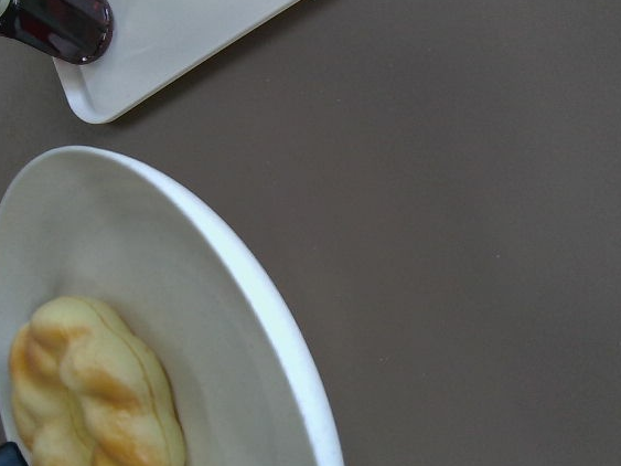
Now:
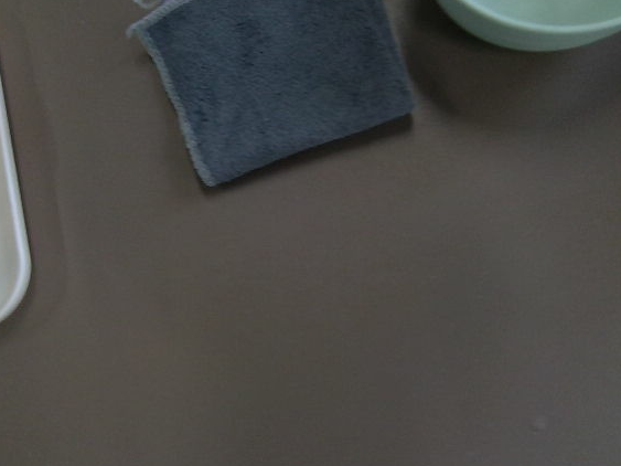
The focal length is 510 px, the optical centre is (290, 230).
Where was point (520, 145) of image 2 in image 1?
out of view
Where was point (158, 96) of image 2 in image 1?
out of view
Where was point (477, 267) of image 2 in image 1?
out of view
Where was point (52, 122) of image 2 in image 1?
out of view
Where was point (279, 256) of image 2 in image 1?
out of view
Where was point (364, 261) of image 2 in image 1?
out of view
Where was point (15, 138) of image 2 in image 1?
out of view
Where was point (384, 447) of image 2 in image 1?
out of view
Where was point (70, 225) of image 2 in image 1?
out of view
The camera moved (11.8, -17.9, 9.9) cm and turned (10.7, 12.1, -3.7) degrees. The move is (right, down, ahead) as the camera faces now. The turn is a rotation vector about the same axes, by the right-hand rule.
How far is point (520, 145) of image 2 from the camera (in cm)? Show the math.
In image 1: out of view, so can't triangulate
Depth ≈ 26.1 cm
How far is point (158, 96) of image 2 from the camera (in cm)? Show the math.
In image 1: out of view, so can't triangulate
Depth ≈ 29.9 cm
